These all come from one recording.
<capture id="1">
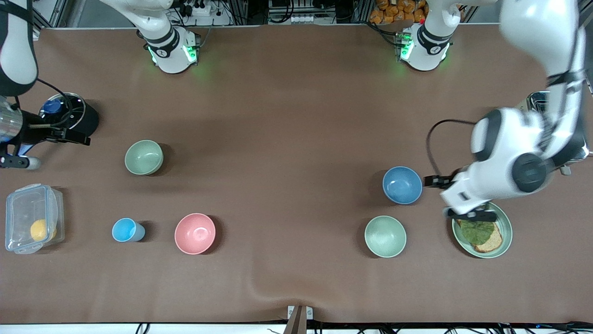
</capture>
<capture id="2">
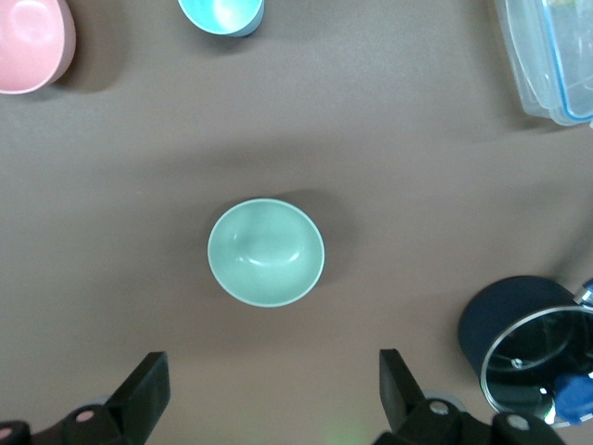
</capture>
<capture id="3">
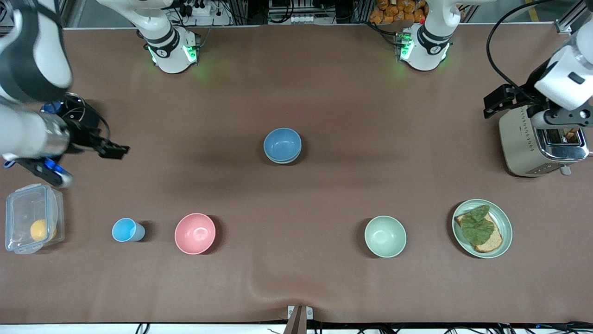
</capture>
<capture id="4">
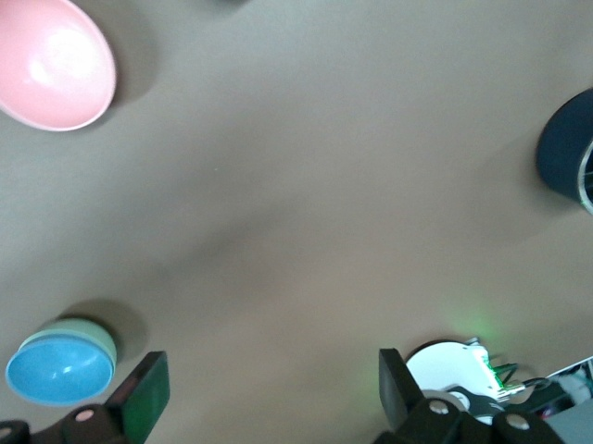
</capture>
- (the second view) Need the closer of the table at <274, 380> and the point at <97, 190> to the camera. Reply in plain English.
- Checking the table at <274, 380> against the point at <97, 190>, the one with less depth is the point at <97, 190>.
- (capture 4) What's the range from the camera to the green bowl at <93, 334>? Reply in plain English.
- The green bowl at <93, 334> appears at a camera distance of 53.6 centimeters.
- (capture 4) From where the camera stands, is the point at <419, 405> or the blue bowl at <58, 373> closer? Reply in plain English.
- Comparing how far the point at <419, 405> and the blue bowl at <58, 373> are from the camera, the nearer is the point at <419, 405>.
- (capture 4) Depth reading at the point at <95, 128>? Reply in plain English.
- Looking through the camera, the point at <95, 128> is about 43.7 centimeters away.
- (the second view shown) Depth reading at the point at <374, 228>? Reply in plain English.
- The point at <374, 228> sits 45.3 centimeters from the camera.
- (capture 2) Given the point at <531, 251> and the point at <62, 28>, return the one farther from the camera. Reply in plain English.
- Of the two, the point at <531, 251> and the point at <62, 28>, the farther is the point at <531, 251>.
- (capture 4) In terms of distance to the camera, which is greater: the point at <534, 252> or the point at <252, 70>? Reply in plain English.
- Of the point at <534, 252> and the point at <252, 70>, the camera is farther from the point at <534, 252>.
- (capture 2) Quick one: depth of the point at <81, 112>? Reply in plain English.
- The depth of the point at <81, 112> is 41.7 centimeters.
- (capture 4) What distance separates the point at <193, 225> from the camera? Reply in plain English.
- Measured from the camera, the point at <193, 225> is 51.1 centimeters away.
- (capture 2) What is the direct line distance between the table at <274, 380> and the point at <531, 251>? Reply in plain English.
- A string stretched from the table at <274, 380> to the point at <531, 251> would measure 40.1 centimeters.
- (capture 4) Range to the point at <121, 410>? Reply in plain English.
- The depth at the point at <121, 410> is 11.2 centimeters.
